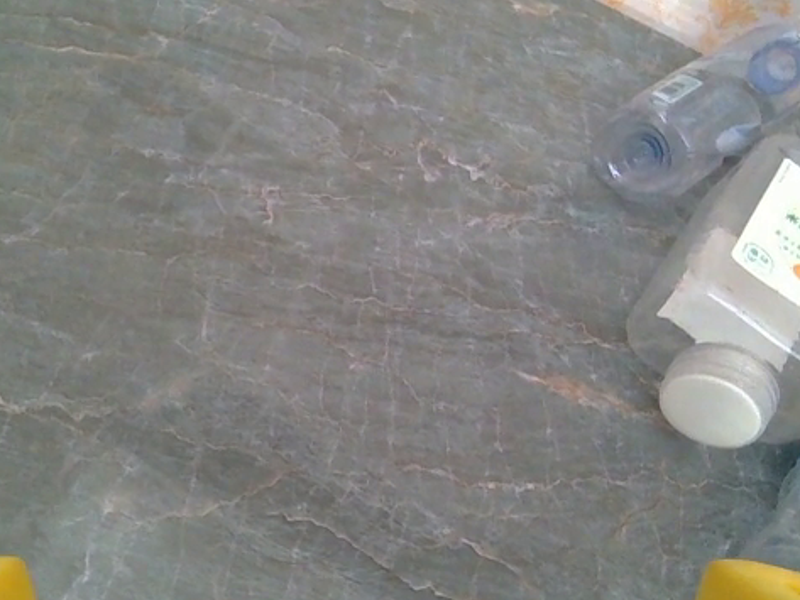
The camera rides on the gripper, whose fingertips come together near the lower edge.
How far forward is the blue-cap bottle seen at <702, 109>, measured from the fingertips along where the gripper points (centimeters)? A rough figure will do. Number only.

27

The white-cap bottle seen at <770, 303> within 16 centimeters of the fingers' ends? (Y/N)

N

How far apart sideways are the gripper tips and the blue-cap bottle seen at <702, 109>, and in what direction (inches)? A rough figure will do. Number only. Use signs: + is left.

-6

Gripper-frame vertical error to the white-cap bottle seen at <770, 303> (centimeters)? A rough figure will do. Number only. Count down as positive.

3

